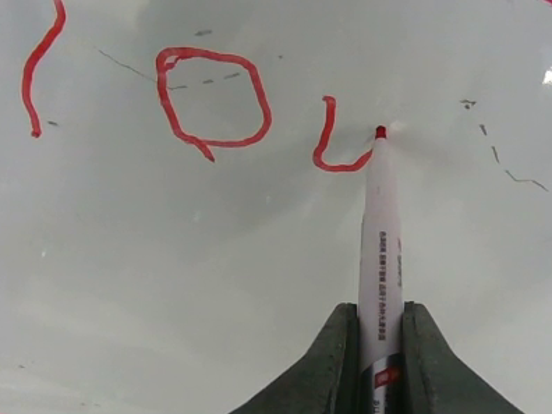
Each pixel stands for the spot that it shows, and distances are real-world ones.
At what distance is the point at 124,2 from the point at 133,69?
0.062 feet

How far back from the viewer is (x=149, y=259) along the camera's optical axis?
229 millimetres

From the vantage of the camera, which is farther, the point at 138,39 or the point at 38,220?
the point at 38,220

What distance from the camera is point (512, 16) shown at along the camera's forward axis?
148 mm

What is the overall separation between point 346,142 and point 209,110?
41 mm

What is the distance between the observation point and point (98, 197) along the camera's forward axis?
213mm

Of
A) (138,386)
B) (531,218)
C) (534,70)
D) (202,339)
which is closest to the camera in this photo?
(534,70)

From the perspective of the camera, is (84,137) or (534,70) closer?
(534,70)

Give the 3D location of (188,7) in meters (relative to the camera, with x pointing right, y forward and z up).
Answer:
(-0.021, 0.164, 0.051)

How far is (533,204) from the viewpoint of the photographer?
18.2 cm

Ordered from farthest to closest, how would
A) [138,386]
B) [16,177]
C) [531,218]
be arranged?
[138,386], [16,177], [531,218]

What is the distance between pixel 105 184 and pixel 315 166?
0.070 m

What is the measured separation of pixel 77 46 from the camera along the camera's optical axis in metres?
0.177

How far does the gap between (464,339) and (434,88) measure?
0.111 meters

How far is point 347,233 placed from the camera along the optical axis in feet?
0.667

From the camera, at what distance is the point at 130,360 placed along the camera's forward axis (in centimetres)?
27.5

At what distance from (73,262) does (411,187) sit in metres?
0.130

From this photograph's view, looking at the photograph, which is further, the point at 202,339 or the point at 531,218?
the point at 202,339

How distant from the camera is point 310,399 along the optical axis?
85 mm

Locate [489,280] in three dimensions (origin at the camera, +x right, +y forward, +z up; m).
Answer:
(0.077, 0.206, -0.026)

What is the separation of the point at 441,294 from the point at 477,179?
54 mm

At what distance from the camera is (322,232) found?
0.205m

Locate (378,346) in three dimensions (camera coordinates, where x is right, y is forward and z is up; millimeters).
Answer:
(20, 115, -27)
